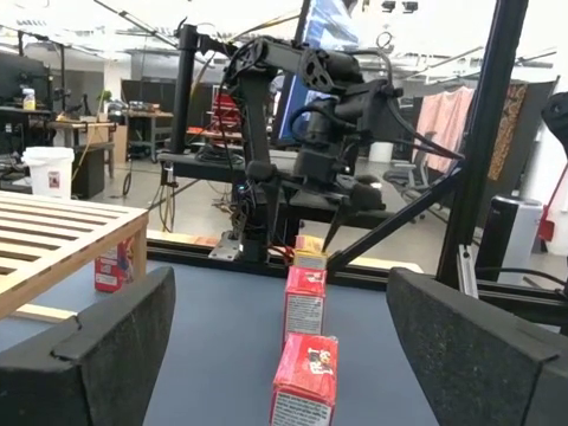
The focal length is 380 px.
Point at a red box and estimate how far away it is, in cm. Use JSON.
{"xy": [304, 398], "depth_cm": 25.1}
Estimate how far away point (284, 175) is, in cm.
54.4
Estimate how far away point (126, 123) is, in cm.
532.2
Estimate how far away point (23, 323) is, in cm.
51.1
